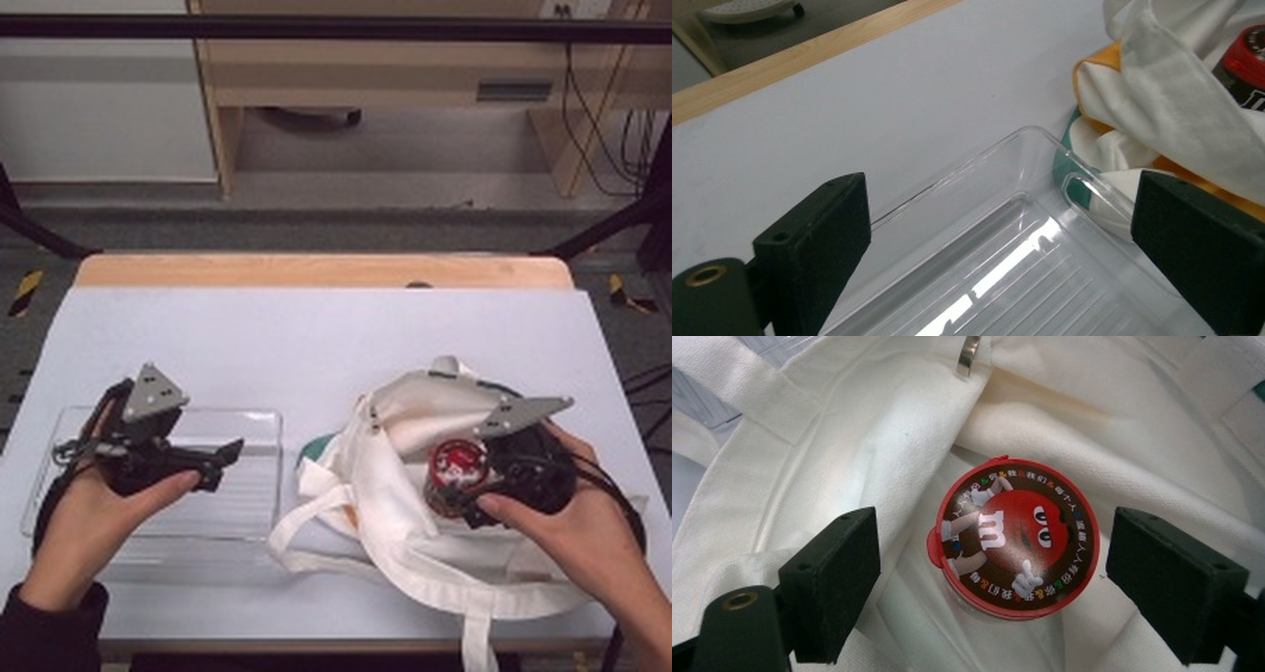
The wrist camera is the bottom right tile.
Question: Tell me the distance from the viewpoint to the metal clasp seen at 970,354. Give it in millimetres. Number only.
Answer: 170

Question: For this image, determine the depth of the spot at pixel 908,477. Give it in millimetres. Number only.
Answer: 148

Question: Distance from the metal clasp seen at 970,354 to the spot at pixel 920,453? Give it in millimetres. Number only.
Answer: 65

